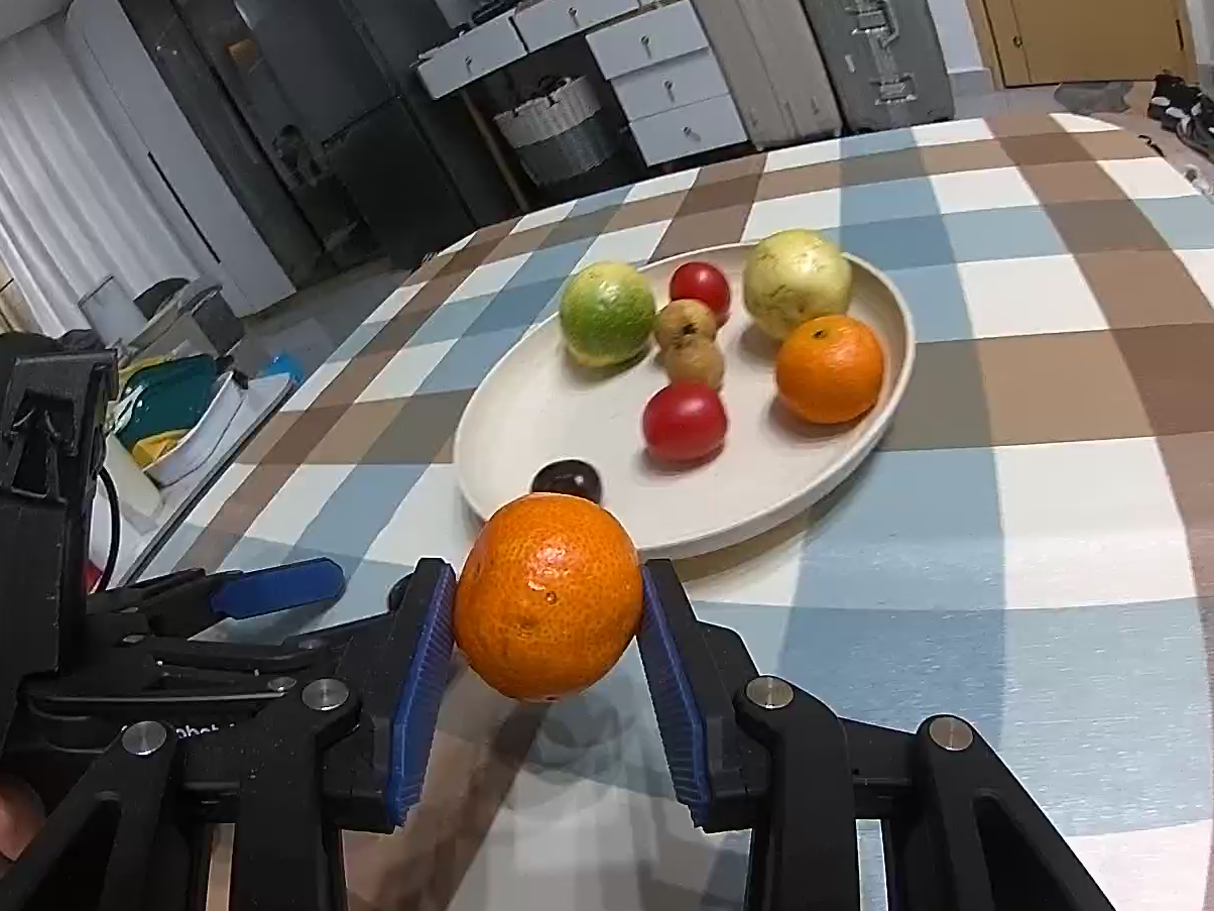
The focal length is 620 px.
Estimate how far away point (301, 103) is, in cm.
210.3
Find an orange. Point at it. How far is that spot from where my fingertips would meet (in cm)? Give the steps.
Where the fingertips would meet: pixel (548, 597), depth ~ 12.9 cm
Orange: pixel (551, 585), depth ~ 10.6 cm
Ahead = object depth - fingertip depth = 10.6 - 12.9 = -2.3 cm
Right of the fingertips ~ 0.0 cm
Down from the fingertips ~ -0.9 cm
Distance = sqrt(ahead**2 + right**2 + down**2) = sqrt((-2.3)**2 + 0.0**2 + (-0.9)**2) = 2.5 cm
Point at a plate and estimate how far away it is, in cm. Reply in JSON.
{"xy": [539, 408], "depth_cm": 30.5}
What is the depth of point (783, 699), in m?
0.073
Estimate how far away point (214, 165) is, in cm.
265.8
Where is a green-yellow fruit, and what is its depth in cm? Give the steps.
Pixel: (606, 304)
Edge pixels: (602, 262), (613, 364)
Apparent span = sqrt((613 - 602)**2 + (364 - 262)**2) = 103 px
True span ~ 4.9 cm
Distance = focal length * true span / apparent span = 620 * 4.9 / 103 = 29.5 cm
